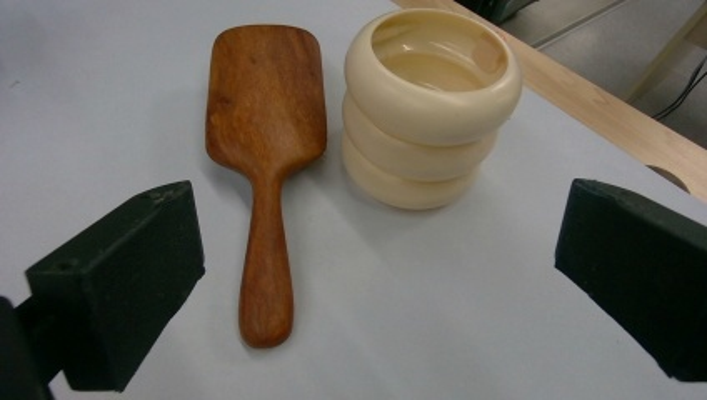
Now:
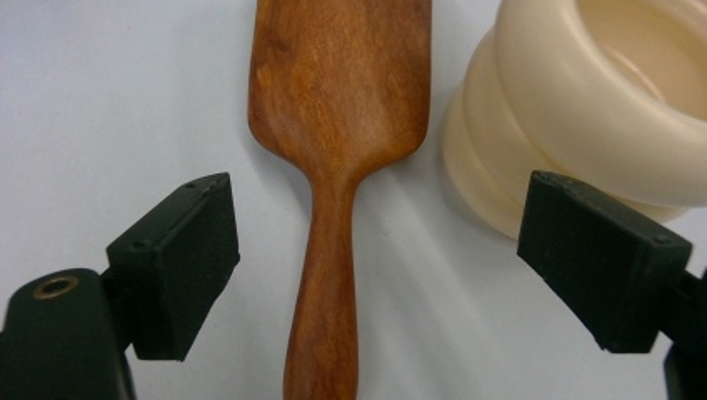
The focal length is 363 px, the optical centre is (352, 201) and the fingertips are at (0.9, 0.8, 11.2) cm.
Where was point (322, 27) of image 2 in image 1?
[251, 88]
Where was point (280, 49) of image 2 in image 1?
[225, 102]
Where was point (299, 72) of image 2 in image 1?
[238, 114]
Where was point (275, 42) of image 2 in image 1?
[222, 99]
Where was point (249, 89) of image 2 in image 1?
[205, 129]
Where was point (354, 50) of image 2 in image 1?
[272, 99]
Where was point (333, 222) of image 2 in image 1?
[266, 201]
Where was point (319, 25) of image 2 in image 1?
[249, 87]
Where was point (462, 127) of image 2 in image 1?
[350, 143]
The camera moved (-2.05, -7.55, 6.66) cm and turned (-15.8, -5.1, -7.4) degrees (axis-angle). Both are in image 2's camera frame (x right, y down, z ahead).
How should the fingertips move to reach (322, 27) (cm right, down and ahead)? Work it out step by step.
Same point in image 1: (251, 88)
Lens distortion: small
With the camera's turn undone = (251, 88) rotated by (15.8, 5.1, 7.4) degrees = (297, -44)
Parallax in y = -44 - 27 = -71 px
Pixels from centre = -44 - 201 = -245 px
Depth = (focal length · move down - pixels from centre · move ahead) / parallax = (363 · (-7.55) - (-245) · 6.66) / (-71) = (-2740.65 - (-1631.7)) / (-71) = -1108.95 / (-71) = 15.6 cm
Right of the camera = (x - centre x) · depth / focal length = (322 - 352) · 15.6 / 363 = -1.3 cm
Down from the camera = (y - centre y) · depth / focal length = (27 - 201) · 15.6 / 363 = -7.5 cm
Offset = (right, down, depth) - fingertips = (-1.3, -7.5, 15.6) - (0.9, 0.8, 11.2) = (-2.2, -8.3, 4.4) cm
Between the fingers? no
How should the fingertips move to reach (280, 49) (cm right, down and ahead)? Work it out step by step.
Same point in image 1: (225, 102)
Lens distortion: small
With the camera's turn undone = (225, 102) rotated by (15.8, 5.1, 7.4) degrees = (268, -29)
Parallax in y = -29 - 49 = -78 px
Pixels from centre = -29 - 201 = -230 px
Depth = (focal length · move down - pixels from centre · move ahead) / parallax = (363 · (-7.55) - (-230) · 6.66) / (-78) = (-2740.65 - (-1531.8)) / (-78) = -1208.85 / (-78) = 15.5 cm
Right of the camera = (x - centre x) · depth / focal length = (280 - 352) · 15.5 / 363 = -3.1 cm
Down from the camera = (y - centre y) · depth / focal length = (49 - 201) · 15.5 / 363 = -6.5 cm
Offset = (right, down, depth) - fingertips = (-3.1, -6.5, 15.5) - (0.9, 0.8, 11.2) = (-4.0, -7.3, 4.3) cm
Between the fingers? no
